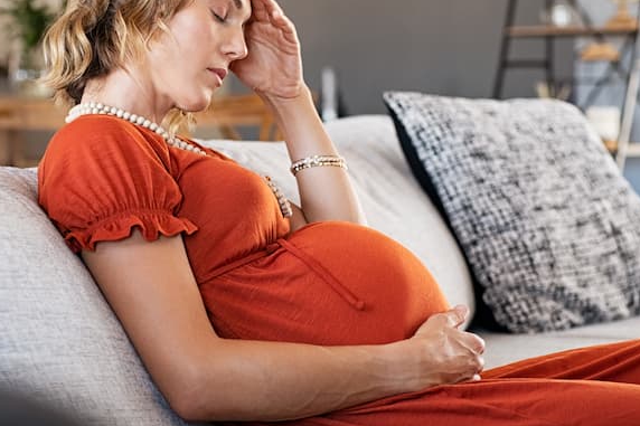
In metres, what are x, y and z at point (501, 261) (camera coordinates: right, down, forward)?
(0.36, 0.09, 2.50)

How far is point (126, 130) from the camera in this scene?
4.96 feet

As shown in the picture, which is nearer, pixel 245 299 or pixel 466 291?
pixel 245 299

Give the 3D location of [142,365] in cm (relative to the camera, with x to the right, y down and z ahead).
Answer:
(-20, 17, 140)

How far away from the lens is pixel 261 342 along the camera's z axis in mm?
1383

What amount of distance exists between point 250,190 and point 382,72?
560 centimetres

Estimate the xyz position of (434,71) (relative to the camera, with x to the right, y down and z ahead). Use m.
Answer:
(0.61, -0.76, 6.80)

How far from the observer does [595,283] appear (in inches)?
103

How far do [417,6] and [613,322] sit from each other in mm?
4438

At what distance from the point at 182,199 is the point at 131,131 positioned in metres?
0.10

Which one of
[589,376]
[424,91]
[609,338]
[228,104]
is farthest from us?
[424,91]

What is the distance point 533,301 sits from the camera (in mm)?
2515

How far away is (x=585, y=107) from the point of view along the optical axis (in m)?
5.62

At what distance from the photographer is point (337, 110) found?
23.8 ft

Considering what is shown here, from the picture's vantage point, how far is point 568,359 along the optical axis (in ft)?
5.68

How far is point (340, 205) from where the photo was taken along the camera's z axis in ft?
6.30

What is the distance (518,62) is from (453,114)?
11.7ft

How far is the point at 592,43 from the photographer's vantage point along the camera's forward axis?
568 cm

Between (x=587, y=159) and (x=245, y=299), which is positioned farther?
(x=587, y=159)

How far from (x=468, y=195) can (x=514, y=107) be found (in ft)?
1.16

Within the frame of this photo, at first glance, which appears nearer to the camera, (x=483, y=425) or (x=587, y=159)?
(x=483, y=425)

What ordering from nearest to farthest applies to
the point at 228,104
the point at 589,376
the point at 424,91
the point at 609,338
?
the point at 589,376
the point at 609,338
the point at 228,104
the point at 424,91

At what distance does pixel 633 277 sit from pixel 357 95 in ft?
15.3
